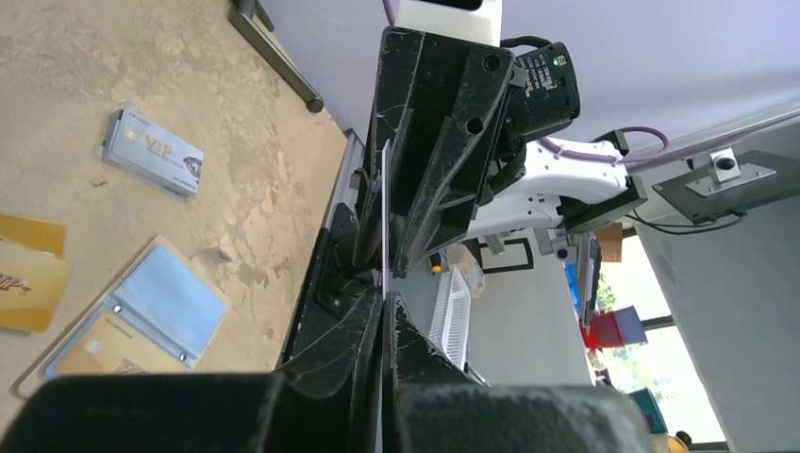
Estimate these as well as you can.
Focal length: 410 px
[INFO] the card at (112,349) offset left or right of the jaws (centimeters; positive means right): -22
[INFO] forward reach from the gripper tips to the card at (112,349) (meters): 0.06
